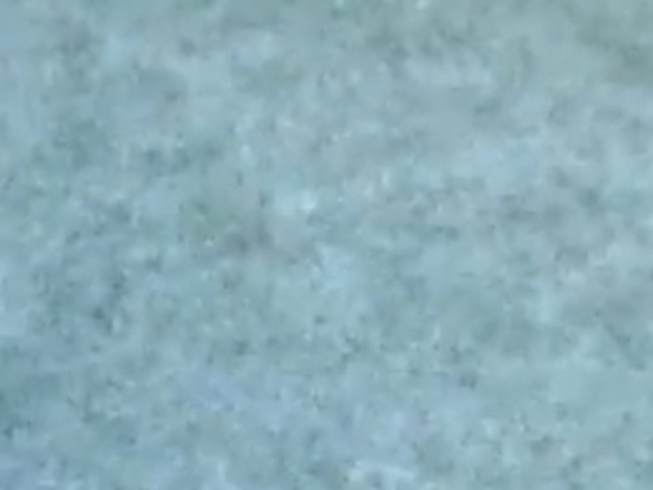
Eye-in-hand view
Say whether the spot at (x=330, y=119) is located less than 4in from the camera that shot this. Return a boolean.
False
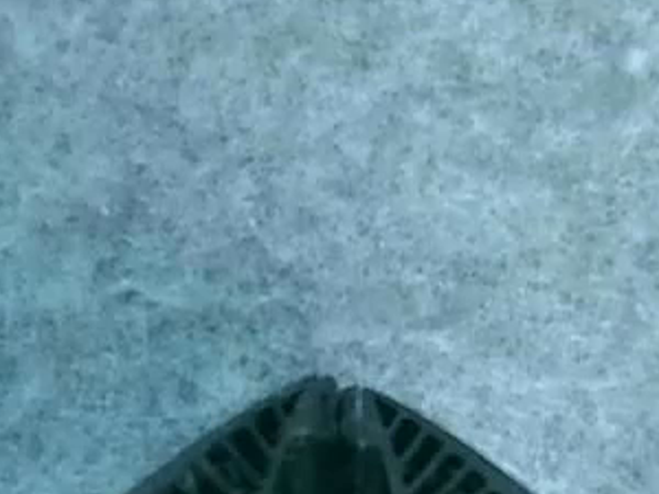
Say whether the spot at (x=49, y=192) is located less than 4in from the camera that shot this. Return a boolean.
False
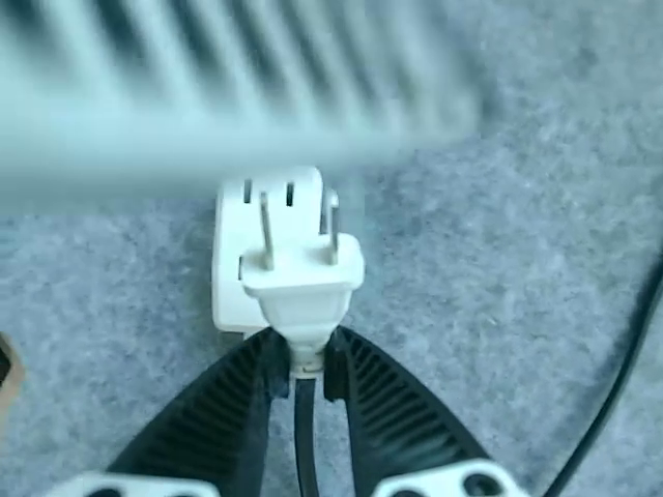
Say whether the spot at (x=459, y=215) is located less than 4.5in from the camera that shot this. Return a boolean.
False
